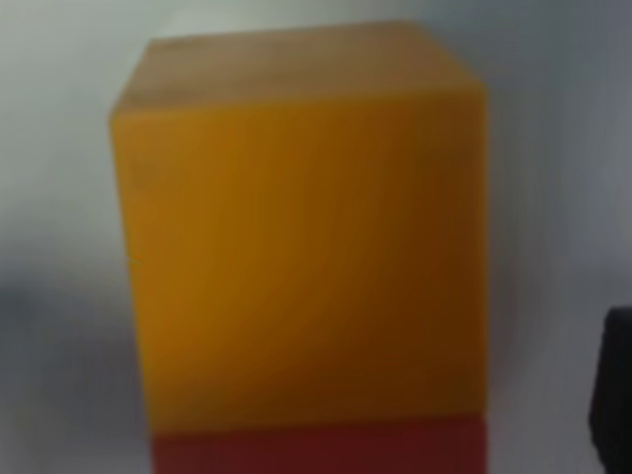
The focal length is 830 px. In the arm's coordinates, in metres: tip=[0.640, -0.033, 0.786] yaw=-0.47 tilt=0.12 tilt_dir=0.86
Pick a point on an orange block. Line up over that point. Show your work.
Orange block: at (301, 166)
Going straight down, the gripper lands at: (250, 354)
Offset right in the picture ~ 0.004 m
Offset up in the picture ~ 0.034 m
Picture right, in the arm's axes = (cos(yaw), sin(yaw)) = (cos(-0.47), sin(-0.47)) = (0.892, -0.453)
Picture up, in the arm's axes = (-sin(yaw), cos(yaw)) = (0.453, 0.892)
Move = offset right * picture right + offset up * picture up = 0.004 * (0.892, -0.453) + 0.034 * (0.453, 0.892) = (0.019, 0.029) m
Goal = tip + move = (0.640, -0.033) + (0.019, 0.029) = (0.659, -0.004) m
Distance to move = sqrt(0.019**2 + 0.029**2) = 0.035 m
Lined up before moving (within 0.02 m)? 0.035 >= 0.02, so no
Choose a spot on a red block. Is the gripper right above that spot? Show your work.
Red block: at (428, 446)
Going straight down, the gripper lands at: (250, 354)
Offset right in the picture ~ 0.021 m
Offset up in the picture ~ -0.003 m
Picture right, in the arm's axes = (cos(yaw), sin(yaw)) = (cos(-0.47), sin(-0.47)) = (0.892, -0.453)
Picture up, in the arm's axes = (-sin(yaw), cos(yaw)) = (0.453, 0.892)
Move = offset right * picture right + offset up * picture up = 0.021 * (0.892, -0.453) + (-0.003) * (0.453, 0.892) = (0.017, -0.012) m
Goal = tip + move = (0.640, -0.033) + (0.017, -0.012) = (0.657, -0.045) m
Distance to move = sqrt(0.017**2 + (-0.012)**2) = 0.021 m
Lined up (within 0.02 m)? 0.021 >= 0.02, so no
